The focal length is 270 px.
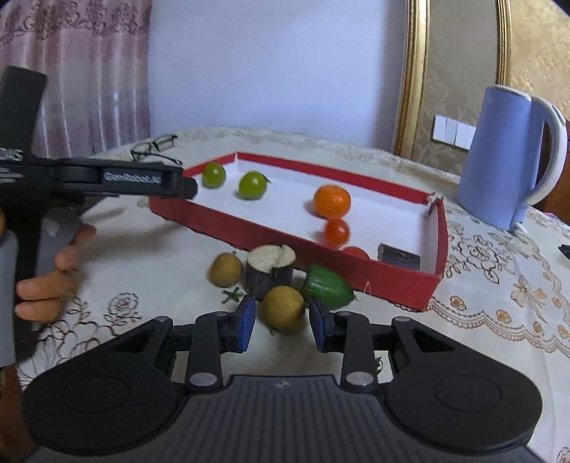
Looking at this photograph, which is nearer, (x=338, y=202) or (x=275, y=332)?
(x=275, y=332)

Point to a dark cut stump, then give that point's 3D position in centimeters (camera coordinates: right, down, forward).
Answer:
(271, 271), at (-0.7, 2.2, 17.7)

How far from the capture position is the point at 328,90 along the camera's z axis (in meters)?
0.909

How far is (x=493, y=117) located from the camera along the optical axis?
0.290m

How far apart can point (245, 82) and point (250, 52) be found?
139 mm

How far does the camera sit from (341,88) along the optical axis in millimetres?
890

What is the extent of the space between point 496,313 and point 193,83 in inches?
52.31

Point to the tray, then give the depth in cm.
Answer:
(271,235), 21.2 cm

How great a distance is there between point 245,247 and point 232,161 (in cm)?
22.6

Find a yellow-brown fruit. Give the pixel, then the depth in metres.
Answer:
[225,269], 0.192 metres

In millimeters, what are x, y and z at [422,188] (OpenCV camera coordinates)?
(261, -90, 440)

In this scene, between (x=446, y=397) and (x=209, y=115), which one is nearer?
(x=446, y=397)

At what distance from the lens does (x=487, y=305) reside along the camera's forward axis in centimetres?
18.5

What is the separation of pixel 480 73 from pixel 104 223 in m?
1.109

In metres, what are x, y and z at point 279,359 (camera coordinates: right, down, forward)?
(-0.001, 0.073, 0.148)

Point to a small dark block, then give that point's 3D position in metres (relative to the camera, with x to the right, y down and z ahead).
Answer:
[399, 255], at (0.090, 0.014, 0.189)

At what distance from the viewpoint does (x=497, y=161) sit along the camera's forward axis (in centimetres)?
30.1

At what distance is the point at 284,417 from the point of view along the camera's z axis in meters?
0.045

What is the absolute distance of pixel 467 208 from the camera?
1.219 ft

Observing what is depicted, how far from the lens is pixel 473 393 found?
0.137 ft

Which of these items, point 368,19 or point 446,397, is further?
point 368,19
